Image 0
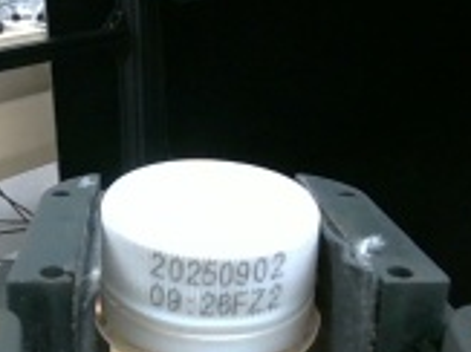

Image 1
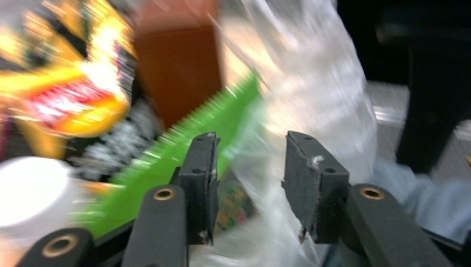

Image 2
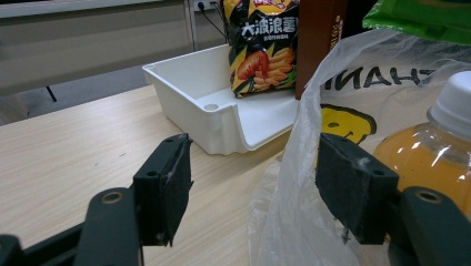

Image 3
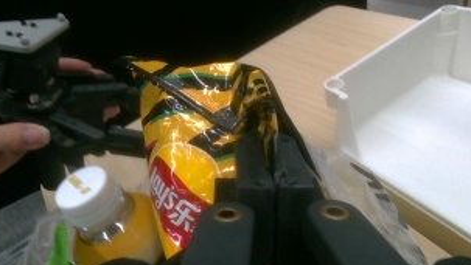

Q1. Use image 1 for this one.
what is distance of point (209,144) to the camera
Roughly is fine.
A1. roughly 94 mm

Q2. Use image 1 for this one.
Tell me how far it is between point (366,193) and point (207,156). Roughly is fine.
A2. roughly 48 mm

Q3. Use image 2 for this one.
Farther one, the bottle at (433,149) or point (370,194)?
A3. the bottle at (433,149)

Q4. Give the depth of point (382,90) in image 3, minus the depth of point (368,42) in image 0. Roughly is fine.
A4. -811 mm

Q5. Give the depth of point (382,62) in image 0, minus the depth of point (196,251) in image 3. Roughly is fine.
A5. 1119 mm

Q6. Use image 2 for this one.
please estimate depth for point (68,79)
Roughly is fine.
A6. roughly 1320 mm

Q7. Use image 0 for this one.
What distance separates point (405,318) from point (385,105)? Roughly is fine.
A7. roughly 1161 mm

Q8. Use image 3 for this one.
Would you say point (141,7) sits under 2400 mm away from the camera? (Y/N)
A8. Y

